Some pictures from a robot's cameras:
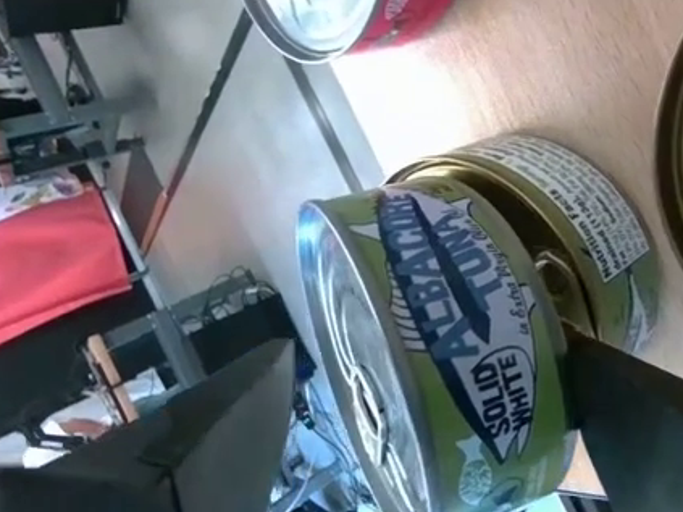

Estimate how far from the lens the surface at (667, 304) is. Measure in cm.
Around 12.8 centimeters.
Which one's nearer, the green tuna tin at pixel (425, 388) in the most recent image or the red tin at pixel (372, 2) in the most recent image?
The green tuna tin.
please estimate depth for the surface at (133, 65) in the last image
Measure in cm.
Around 301.7 centimeters.
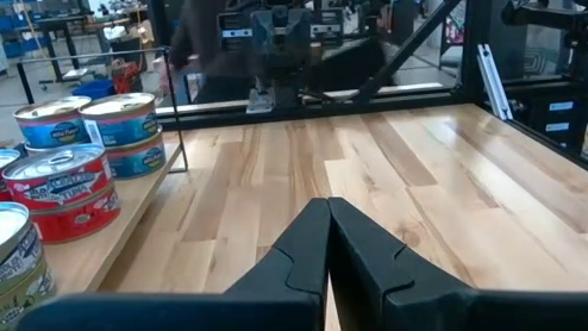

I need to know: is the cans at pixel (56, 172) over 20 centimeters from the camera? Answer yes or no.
Yes.
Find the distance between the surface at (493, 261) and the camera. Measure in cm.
Around 34.2 centimeters.
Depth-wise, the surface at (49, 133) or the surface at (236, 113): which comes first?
The surface at (49, 133).
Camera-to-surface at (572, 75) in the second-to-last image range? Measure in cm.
Around 12.8 centimeters.
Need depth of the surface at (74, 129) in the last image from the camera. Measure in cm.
Around 45.9 centimeters.
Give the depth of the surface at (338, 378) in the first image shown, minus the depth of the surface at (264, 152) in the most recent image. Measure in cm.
-47.0 centimeters.
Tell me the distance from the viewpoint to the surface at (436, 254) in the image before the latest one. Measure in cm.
Around 9.9 centimeters.
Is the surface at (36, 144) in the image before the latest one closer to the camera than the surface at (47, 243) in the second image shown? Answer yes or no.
No.
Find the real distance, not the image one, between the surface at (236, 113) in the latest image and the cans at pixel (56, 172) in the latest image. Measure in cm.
Around 47.1 centimeters.
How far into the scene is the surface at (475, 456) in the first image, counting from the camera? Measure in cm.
Around 9.1 centimeters.
